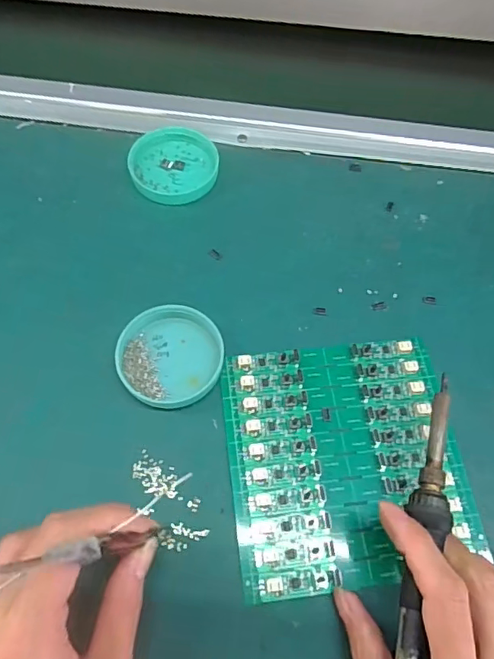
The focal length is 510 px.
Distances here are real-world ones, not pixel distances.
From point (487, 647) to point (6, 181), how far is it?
0.41m

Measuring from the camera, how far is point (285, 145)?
1.351 feet

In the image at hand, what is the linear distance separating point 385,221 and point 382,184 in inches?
1.41

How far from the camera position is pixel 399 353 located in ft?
1.08

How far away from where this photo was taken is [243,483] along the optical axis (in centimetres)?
28.9

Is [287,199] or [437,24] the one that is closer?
[287,199]

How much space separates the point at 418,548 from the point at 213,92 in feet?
1.59

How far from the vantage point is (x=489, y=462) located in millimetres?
301

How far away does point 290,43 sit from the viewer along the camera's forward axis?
0.53 m

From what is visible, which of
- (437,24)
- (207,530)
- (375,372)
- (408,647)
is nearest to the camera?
(408,647)

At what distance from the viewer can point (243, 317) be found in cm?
34.1

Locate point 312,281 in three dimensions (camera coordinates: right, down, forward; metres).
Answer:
(0.045, -0.033, 0.353)

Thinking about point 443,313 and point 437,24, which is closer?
point 443,313

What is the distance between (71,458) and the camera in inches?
11.64

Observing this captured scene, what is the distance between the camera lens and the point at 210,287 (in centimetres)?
35.1

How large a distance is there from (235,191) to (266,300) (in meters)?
0.10

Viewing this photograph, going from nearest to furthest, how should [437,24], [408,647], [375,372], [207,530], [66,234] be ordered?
[408,647], [207,530], [375,372], [66,234], [437,24]

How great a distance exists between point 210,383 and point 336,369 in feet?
0.26

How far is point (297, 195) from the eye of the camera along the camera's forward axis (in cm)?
38.5

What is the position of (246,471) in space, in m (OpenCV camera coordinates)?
(0.000, 0.082, 0.292)

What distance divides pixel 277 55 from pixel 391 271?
1.007 feet

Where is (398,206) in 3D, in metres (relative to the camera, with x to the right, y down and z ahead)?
(0.115, -0.094, 0.388)

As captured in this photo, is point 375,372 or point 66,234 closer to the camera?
point 375,372
